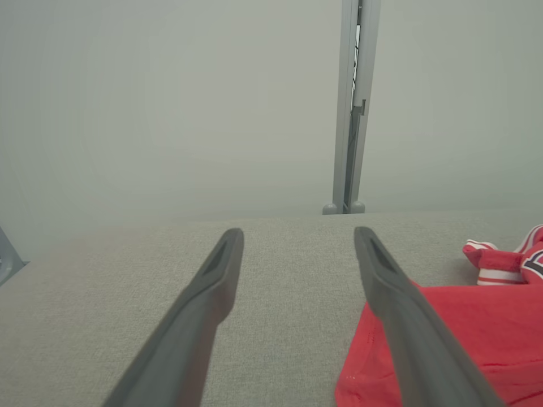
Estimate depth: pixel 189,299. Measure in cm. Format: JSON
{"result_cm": 7.5}

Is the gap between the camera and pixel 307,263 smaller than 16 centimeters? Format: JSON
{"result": false}

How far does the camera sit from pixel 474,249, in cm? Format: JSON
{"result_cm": 26.5}

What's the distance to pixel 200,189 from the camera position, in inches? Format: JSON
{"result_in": 29.9}

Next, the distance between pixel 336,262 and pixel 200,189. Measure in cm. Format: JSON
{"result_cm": 51.4}

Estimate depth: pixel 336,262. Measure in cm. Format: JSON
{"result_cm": 33.3}

